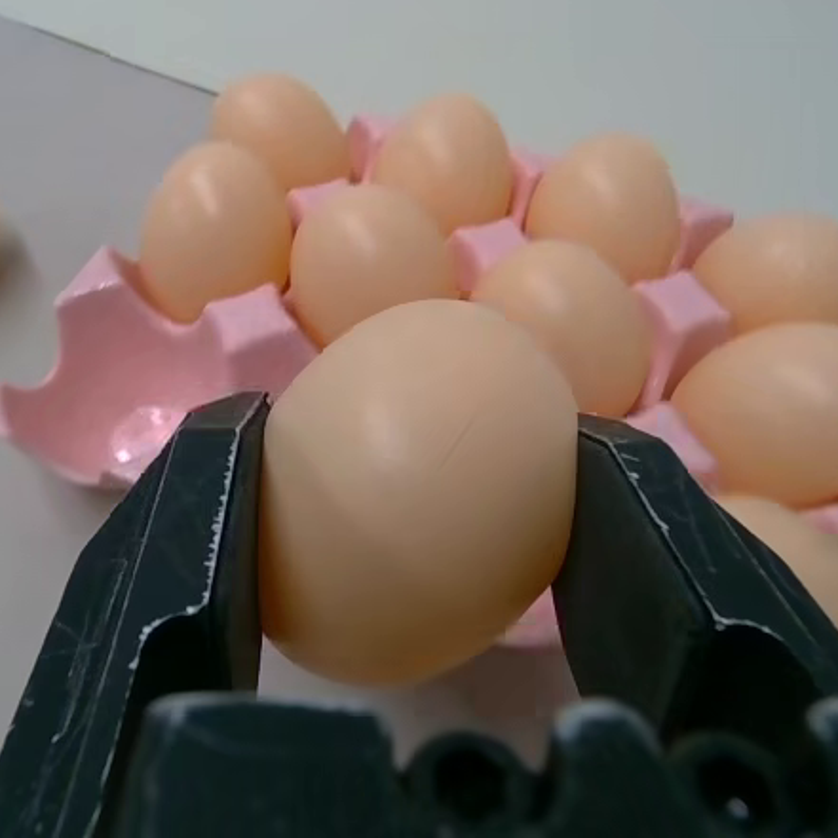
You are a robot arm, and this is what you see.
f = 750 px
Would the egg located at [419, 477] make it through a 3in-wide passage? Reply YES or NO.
YES
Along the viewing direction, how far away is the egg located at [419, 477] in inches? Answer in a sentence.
The egg located at [419, 477] lies at roughly 3.1in from the camera.
